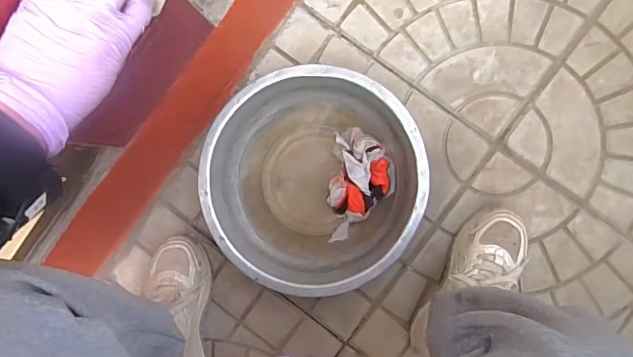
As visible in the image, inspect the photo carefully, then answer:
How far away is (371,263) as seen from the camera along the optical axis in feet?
2.24

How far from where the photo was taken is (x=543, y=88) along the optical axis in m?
0.75

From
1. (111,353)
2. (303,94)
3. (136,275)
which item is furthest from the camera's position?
(136,275)

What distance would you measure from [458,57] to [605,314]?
468mm

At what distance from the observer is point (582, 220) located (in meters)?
0.74

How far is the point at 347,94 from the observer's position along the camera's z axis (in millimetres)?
712

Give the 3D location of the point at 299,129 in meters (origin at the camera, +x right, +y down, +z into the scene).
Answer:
(-0.027, -0.081, 0.776)

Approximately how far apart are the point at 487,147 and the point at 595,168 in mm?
165

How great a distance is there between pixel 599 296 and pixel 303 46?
61.7cm

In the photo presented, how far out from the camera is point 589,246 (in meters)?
0.74

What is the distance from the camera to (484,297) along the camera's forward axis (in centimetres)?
47.6

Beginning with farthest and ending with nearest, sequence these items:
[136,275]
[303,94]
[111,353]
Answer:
[136,275], [303,94], [111,353]

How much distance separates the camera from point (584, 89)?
0.75 m

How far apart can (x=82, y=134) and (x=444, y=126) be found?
1.724 ft

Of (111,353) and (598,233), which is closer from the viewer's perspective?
(111,353)

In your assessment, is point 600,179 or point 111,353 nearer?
point 111,353

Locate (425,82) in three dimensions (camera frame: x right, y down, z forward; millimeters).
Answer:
(176, -155, 766)

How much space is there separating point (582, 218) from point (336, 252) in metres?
0.39

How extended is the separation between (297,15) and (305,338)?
1.758 feet

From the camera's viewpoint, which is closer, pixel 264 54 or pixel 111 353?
pixel 111 353

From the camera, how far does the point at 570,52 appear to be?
0.75m

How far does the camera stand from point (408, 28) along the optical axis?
0.77 metres

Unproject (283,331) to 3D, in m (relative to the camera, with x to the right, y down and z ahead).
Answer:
(-0.055, 0.253, 0.785)
